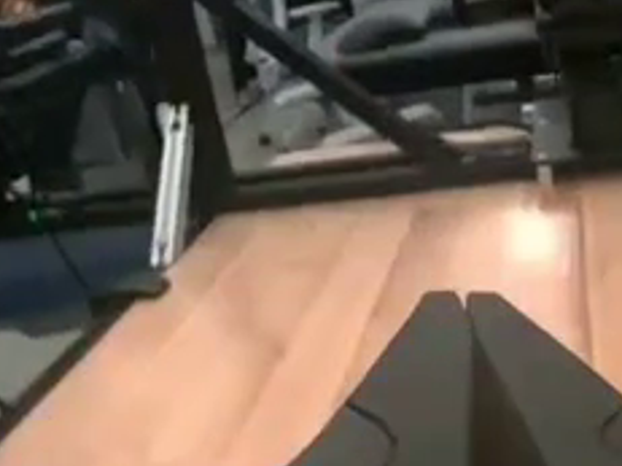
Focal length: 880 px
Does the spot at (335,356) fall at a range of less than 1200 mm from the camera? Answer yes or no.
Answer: yes
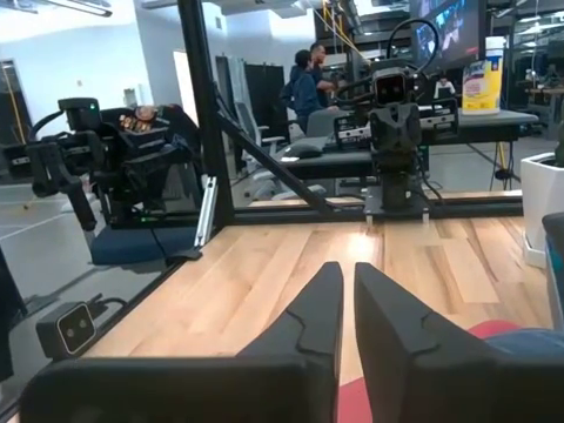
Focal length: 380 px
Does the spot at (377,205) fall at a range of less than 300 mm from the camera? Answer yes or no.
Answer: no
